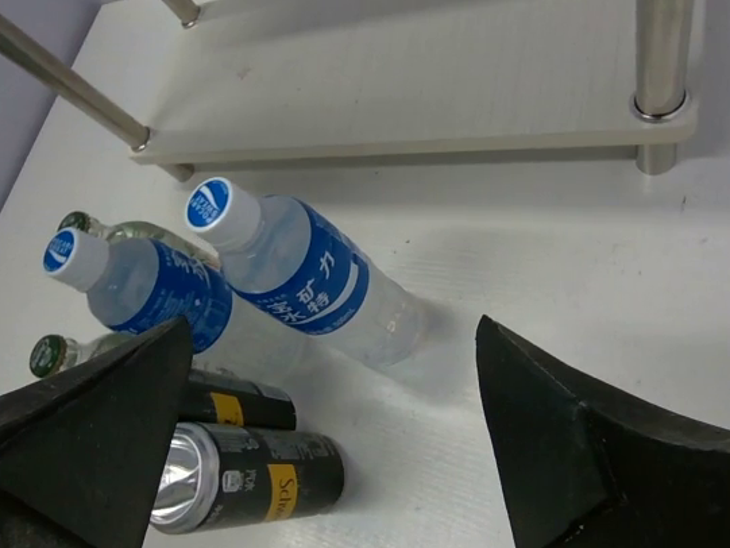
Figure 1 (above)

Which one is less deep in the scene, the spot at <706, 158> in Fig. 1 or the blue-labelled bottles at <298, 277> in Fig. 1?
the blue-labelled bottles at <298, 277> in Fig. 1
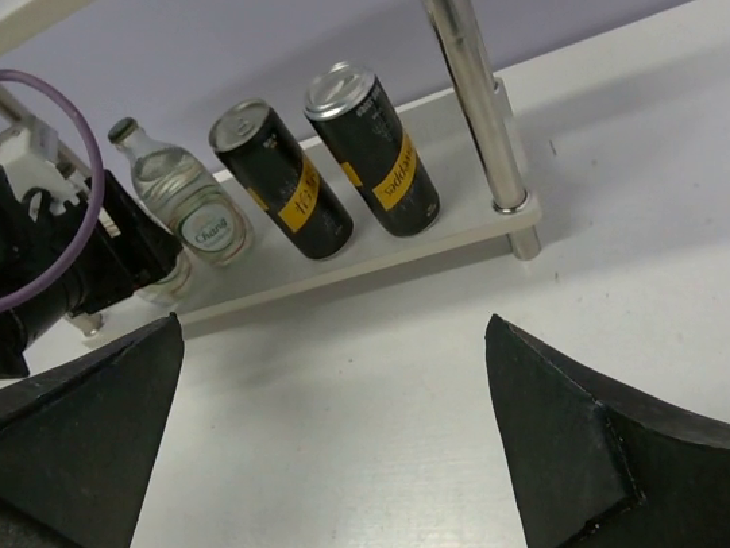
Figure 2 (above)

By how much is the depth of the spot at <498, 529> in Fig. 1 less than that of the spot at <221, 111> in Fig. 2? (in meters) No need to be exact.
0.39 m
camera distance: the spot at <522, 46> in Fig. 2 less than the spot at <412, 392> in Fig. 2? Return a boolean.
false
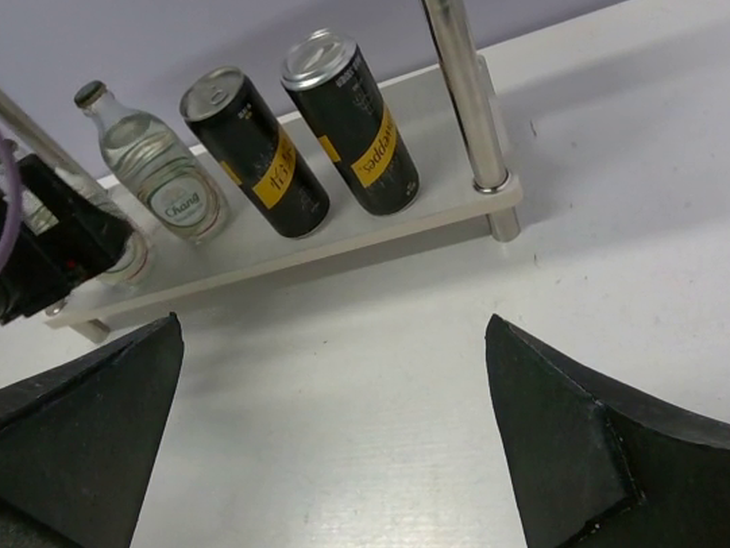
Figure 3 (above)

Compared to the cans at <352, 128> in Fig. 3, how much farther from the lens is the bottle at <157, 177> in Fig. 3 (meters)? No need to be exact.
0.08 m
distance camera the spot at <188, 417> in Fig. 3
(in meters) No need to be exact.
0.48 m
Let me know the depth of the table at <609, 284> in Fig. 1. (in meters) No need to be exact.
0.35 m
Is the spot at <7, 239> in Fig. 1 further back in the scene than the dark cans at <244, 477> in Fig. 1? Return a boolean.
true
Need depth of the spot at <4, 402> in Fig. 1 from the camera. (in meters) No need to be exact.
0.09 m
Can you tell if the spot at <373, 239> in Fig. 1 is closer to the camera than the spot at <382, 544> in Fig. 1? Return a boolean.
false
